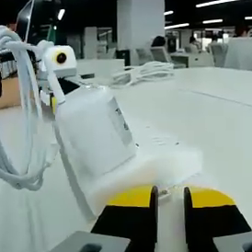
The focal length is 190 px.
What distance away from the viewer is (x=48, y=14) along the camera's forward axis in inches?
64.45

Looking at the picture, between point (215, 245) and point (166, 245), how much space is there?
0.052 m

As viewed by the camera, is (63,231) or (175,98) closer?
(63,231)

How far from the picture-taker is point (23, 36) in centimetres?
82.4

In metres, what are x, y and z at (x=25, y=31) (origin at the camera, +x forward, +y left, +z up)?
(0.809, 0.536, 0.440)

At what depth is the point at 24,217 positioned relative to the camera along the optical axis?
0.421 feet

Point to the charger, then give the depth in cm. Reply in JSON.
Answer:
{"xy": [96, 138], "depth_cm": 11.8}

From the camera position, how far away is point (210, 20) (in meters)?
4.863

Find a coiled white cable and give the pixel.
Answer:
(1, 114)

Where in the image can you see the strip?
[153, 150]

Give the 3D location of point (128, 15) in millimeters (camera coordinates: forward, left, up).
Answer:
(4474, 56, 2797)

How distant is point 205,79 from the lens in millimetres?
611

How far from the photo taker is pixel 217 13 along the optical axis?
4646 mm

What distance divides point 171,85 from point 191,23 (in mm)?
5933

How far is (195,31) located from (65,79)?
5793mm

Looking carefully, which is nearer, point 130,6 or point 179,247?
point 179,247

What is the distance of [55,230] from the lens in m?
0.118

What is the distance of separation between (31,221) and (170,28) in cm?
638.7

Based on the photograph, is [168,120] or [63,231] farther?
[168,120]

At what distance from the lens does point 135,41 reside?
457.8 centimetres
